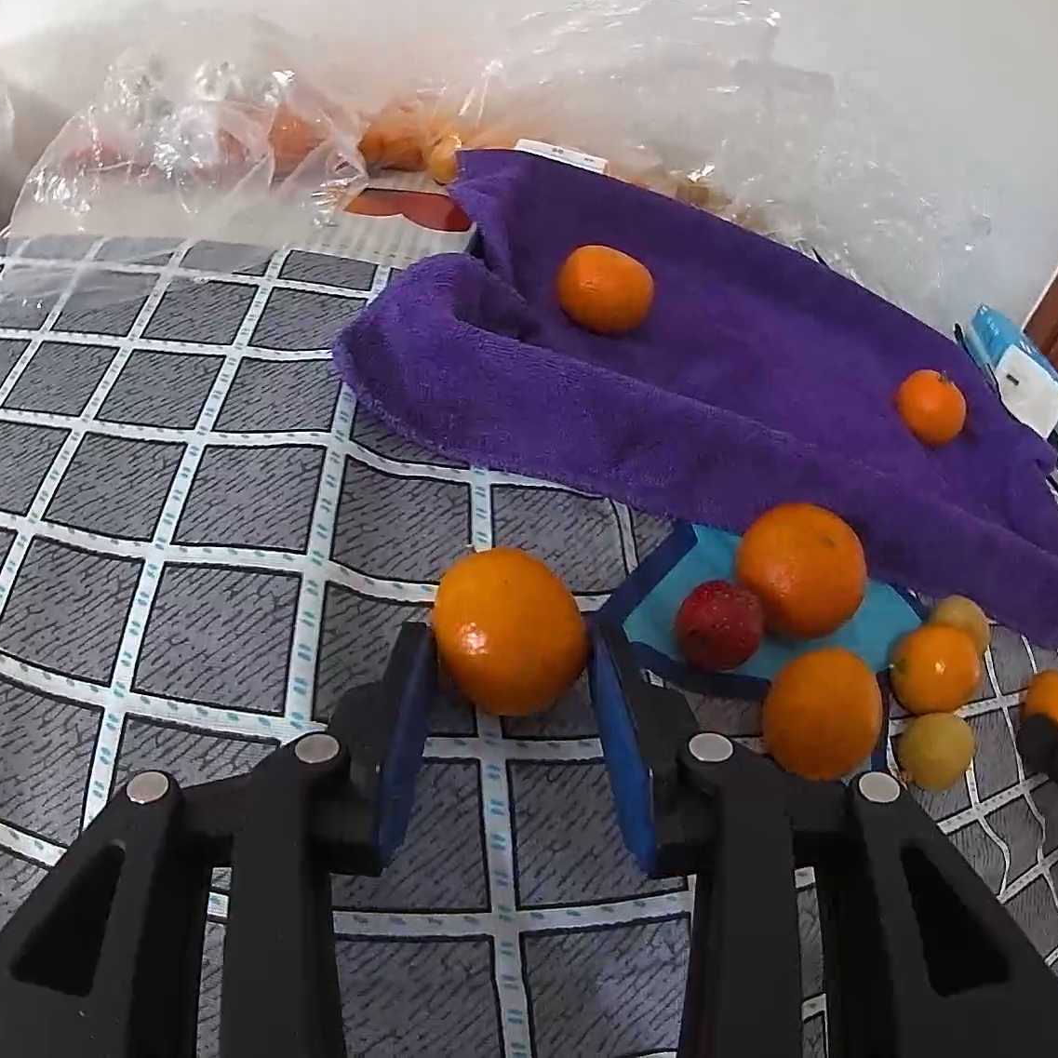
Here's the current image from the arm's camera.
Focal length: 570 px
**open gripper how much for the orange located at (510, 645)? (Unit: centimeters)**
about 3.0 cm

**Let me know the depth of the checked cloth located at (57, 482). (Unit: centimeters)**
about 12.2 cm

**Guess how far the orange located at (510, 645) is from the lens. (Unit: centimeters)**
about 10.4 cm

